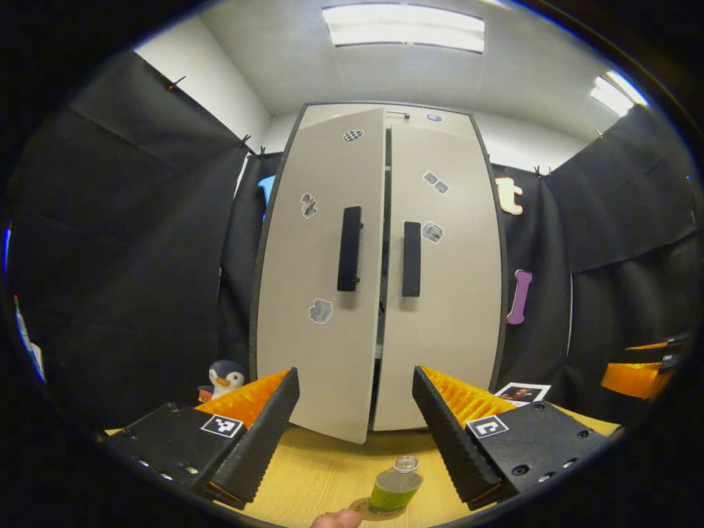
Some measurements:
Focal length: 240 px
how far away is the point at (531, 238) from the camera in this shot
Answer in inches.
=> ~37.0 inches
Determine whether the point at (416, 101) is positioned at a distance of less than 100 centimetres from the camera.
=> No
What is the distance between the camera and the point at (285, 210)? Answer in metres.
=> ~0.485 metres
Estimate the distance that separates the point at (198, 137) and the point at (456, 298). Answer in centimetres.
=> ~124.4 centimetres
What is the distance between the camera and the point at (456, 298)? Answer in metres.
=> ~0.392 metres
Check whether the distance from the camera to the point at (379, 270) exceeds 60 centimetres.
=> No
